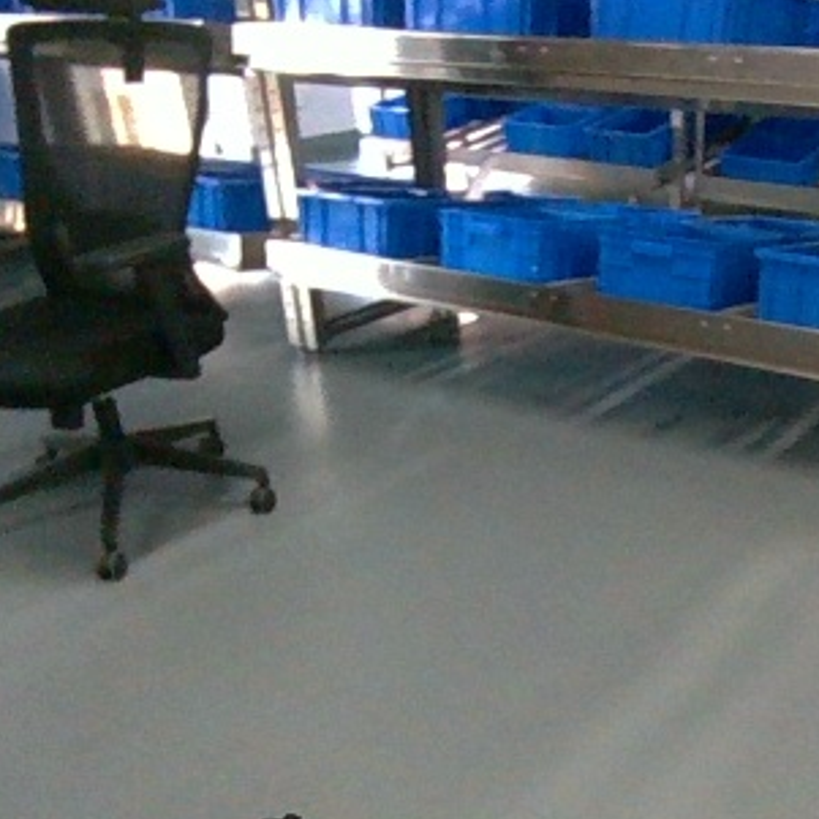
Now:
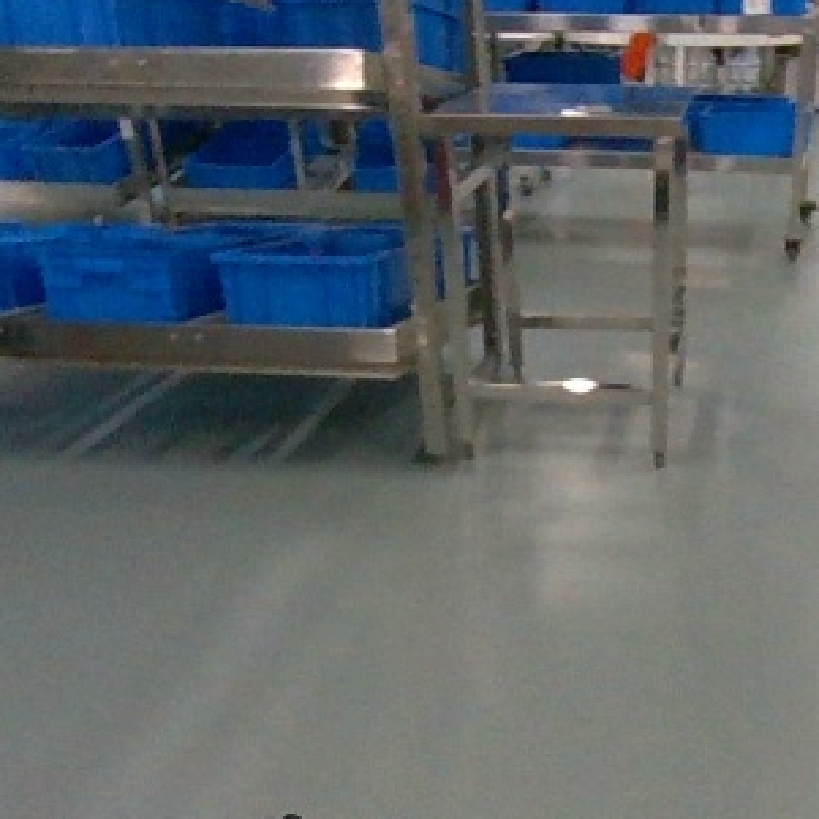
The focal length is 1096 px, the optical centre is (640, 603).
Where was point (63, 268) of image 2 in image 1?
[619, 247]
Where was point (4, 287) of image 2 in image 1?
[565, 258]
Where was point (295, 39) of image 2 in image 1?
out of view
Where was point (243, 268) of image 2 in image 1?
[784, 266]
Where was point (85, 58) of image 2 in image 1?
[688, 54]
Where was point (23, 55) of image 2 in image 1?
[634, 49]
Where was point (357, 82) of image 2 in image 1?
out of view
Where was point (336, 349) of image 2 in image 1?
out of view
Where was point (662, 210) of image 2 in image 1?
out of view
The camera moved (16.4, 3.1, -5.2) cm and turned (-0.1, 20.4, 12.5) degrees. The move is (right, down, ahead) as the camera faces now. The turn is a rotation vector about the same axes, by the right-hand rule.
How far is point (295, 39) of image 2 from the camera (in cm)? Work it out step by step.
Match in image 1: out of view, so can't triangulate
Depth ≈ 251.5 cm
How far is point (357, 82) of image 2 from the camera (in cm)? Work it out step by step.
Match in image 1: out of view, so can't triangulate
Depth ≈ 207.9 cm
